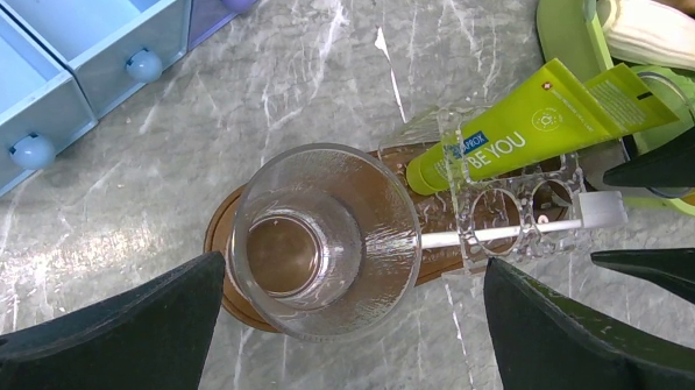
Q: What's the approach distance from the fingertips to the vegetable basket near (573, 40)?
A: 283 millimetres
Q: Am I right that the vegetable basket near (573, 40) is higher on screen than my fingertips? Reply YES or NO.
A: YES
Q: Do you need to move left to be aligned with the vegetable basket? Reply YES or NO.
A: NO
